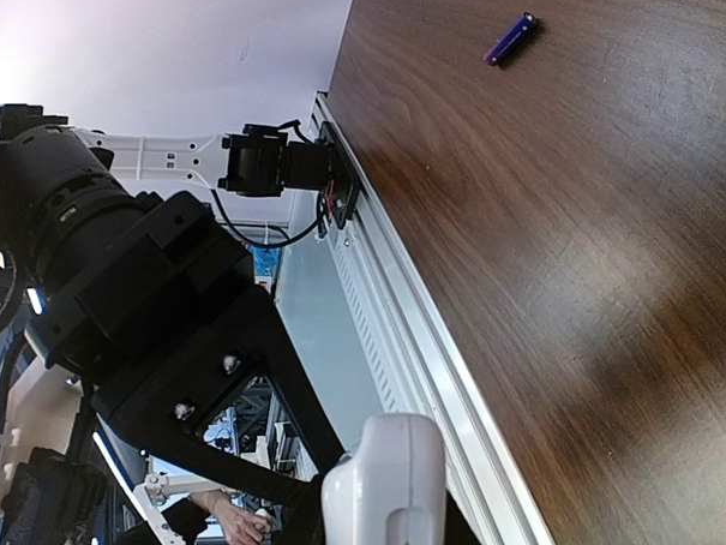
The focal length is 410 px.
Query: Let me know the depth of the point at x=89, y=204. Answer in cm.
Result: 12.2 cm.
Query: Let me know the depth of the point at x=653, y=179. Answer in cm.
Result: 13.3 cm.
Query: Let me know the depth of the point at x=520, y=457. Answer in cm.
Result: 20.0 cm.
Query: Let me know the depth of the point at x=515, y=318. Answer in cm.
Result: 21.5 cm.
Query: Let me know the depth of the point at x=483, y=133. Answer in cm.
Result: 24.3 cm.
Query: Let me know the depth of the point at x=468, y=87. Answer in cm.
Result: 25.6 cm.
